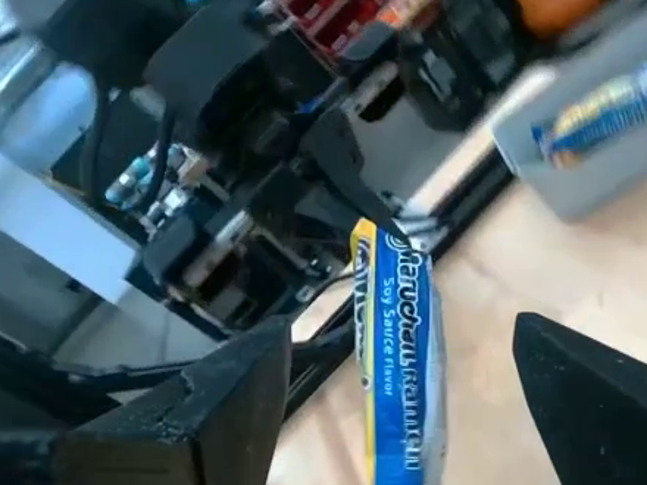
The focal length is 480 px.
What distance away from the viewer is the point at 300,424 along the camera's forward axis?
58.3 centimetres

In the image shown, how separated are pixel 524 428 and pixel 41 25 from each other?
0.400 metres

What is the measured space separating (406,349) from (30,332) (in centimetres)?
507.7

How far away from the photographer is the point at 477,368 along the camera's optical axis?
0.434 meters

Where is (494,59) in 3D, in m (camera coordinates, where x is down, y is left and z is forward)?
(-1.086, -1.020, 2.771)

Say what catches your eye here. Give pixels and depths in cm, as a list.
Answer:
- packet (396, 362): 19.9 cm

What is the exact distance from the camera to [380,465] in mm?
182

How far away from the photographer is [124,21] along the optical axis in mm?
238

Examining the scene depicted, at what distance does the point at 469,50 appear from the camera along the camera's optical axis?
8.824 feet

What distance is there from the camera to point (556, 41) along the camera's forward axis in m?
2.561

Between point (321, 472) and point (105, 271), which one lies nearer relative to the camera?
point (321, 472)

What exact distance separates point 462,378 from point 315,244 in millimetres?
253

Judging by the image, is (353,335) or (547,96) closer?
(547,96)

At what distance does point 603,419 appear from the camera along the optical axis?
0.070 meters

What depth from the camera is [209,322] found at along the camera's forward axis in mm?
2731

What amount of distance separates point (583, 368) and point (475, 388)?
0.376 metres

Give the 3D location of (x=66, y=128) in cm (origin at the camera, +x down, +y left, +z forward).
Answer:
(-100.5, 225.6, 434.9)

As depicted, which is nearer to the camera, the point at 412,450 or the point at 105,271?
the point at 412,450
